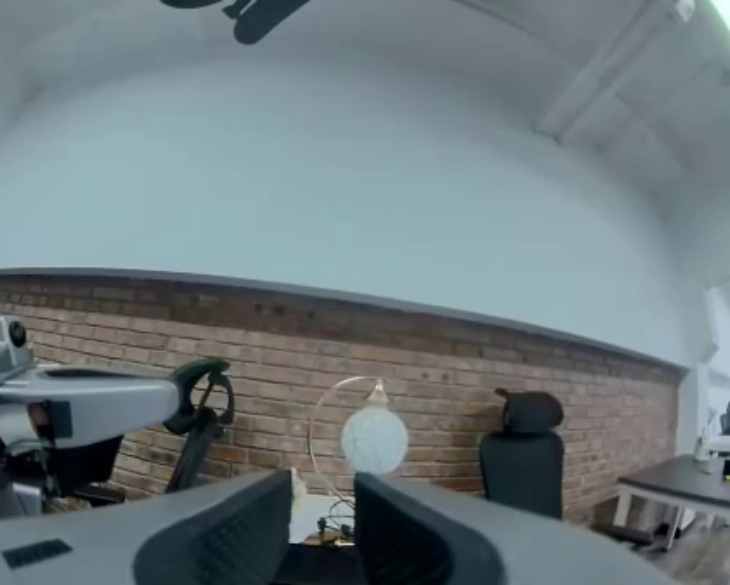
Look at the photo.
Where along the depth axis is point (541, 297), counting from the camera, in mm?
Answer:
1050 mm.
I want to know how far point (125, 283) is from point (318, 105). Measure in mm.
Answer:
1141 mm.
Roughly how far is point (224, 210) from point (323, 217) in the actual scene, in mm?
Answer:
348 mm.
Is it point (508, 230) or point (323, 217) that's farther from the camera?
Answer:
Point (508, 230).
What's the length of the vector from point (541, 297) to point (340, 328), in mm?
Answer:
866 mm.
the depth at point (125, 283), in mm?
Answer:
795 mm.
